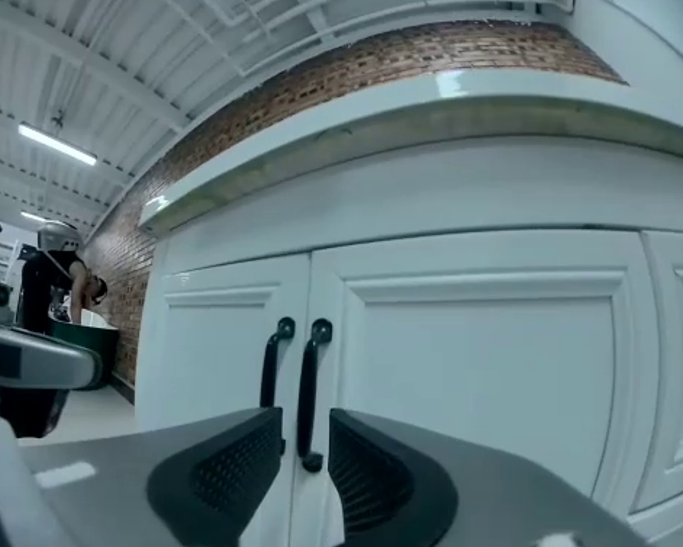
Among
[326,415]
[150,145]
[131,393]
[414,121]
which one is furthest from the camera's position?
[150,145]

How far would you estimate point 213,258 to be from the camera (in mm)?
245

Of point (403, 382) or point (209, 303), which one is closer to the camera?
point (403, 382)

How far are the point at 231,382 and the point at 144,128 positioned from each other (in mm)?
3547

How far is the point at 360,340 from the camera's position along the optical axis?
15.6 cm

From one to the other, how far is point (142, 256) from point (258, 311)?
6.463ft

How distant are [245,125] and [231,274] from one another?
4.979 ft

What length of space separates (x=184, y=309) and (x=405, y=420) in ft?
0.92

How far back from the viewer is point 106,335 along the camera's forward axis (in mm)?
1208

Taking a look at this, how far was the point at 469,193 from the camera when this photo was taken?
16.2cm

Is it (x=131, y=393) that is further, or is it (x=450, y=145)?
(x=131, y=393)

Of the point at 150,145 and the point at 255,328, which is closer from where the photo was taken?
the point at 255,328

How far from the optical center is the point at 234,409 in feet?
0.57

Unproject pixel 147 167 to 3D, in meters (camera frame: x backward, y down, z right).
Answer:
(-2.139, -1.527, -2.494)

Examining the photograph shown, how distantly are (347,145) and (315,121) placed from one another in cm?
3.8

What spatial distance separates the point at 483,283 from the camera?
0.456 feet

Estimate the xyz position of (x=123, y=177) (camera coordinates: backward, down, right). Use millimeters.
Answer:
(-2484, -1757, -3483)

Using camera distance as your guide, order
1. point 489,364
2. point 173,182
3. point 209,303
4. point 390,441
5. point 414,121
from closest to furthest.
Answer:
point 390,441
point 489,364
point 414,121
point 209,303
point 173,182

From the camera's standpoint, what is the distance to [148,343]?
0.26m

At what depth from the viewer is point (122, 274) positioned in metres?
1.53

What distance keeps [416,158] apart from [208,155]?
1726 mm

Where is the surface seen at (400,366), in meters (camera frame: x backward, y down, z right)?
(-0.141, 0.062, 0.042)

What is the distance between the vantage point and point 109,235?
2242 millimetres
